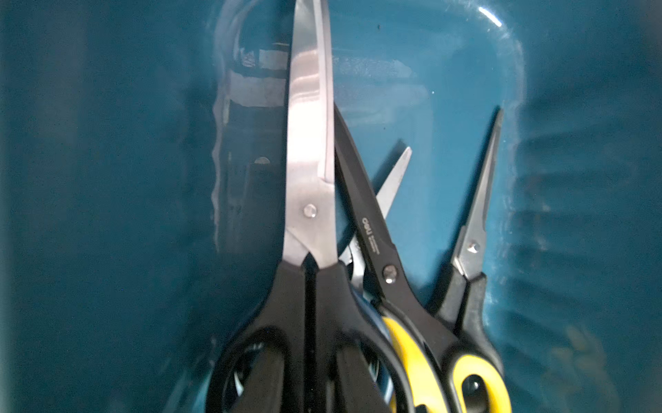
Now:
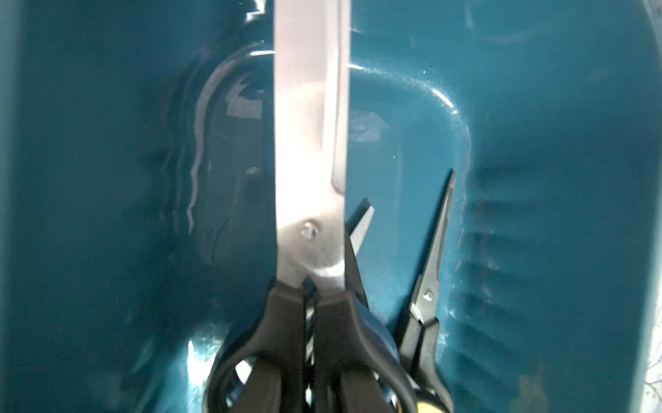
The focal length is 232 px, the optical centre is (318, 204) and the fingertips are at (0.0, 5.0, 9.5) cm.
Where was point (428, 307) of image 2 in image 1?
[473, 261]
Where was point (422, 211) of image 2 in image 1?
[465, 152]
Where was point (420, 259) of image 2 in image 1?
[463, 208]
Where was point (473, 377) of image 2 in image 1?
[525, 336]
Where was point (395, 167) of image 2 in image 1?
[433, 103]
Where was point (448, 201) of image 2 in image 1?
[495, 142]
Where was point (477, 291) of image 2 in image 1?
[530, 241]
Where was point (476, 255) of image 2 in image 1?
[529, 200]
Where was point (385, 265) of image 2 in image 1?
[424, 215]
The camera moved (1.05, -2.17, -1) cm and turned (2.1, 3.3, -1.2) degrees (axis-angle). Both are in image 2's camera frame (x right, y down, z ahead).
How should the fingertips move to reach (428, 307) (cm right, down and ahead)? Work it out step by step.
Match in image 1: (473, 261)
Lens distortion: small
Without the rotation = (473, 261) rotated by (-2.1, -3.3, 1.2) degrees = (454, 271)
Shift in y = 271 - 307 = -36 px
Pixels from centre = 271 - 204 = 67 px
Depth = (focal length × move down - pixels from centre × move ahead) / shift = (232 × (-2.17) - 67 × (-1)) / (-36) = (-503.44 - (-67)) / (-36) = -436.44 / (-36) = 12.1 cm
Right of the camera ≈ 5.7 cm
Down from the camera ≈ 5.1 cm
Offset = (right, down, depth) - fingertips = (5.7, 5.1, 12.1) - (0.0, 5.0, 9.5) = (5.7, 0.1, 2.6) cm
Would closing now pinch that exact spot? no
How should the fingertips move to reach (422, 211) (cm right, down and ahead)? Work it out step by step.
Match in image 1: (465, 152)
Lens distortion: small
Without the rotation = (465, 152) rotated by (-2.1, -3.3, 1.2) degrees = (447, 165)
Shift in y = 165 - 211 = -46 px
Pixels from centre = 165 - 204 = -39 px
Depth = (focal length × move down - pixels from centre × move ahead) / shift = (232 × (-2.17) - (-39) × (-1)) / (-46) = (-503.44 - 39) / (-46) = -542.44 / (-46) = 11.8 cm
Right of the camera = (x - centre x) × depth / focal length = (422 - 318) × 11.8 / 232 = 5.3 cm
Down from the camera = (y - centre y) × depth / focal length = (211 - 204) × 11.8 / 232 = 0.4 cm
Offset = (right, down, depth) - fingertips = (5.3, 0.4, 11.8) - (0.0, 5.0, 9.5) = (5.3, -4.6, 2.3) cm
Would closing now pinch that exact spot? no
